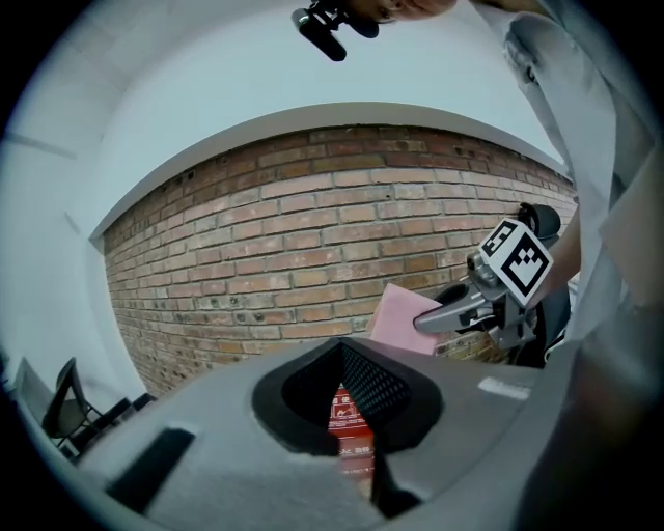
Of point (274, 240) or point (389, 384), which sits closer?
point (389, 384)

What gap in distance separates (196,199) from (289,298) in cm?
53.6

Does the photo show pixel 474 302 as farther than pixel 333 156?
No

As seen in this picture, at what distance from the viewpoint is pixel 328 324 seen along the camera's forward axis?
1.616ft

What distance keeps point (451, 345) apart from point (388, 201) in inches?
23.80

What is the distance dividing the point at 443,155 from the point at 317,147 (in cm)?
46.1

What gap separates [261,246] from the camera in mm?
477

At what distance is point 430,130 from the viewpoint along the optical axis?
0.43m

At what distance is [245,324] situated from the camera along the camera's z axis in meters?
0.50

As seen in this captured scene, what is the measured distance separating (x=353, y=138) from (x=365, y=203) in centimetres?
24.1

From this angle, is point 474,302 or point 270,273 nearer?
point 474,302

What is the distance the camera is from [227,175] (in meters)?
0.46

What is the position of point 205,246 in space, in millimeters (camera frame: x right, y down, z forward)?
(-477, -66, 479)

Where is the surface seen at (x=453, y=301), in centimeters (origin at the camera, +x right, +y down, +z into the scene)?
(15.9, 5.0, 17.9)

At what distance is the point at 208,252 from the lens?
1.577ft

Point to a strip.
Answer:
(352, 441)

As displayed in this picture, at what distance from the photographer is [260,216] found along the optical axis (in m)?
0.47

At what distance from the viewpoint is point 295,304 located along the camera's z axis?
0.49 m
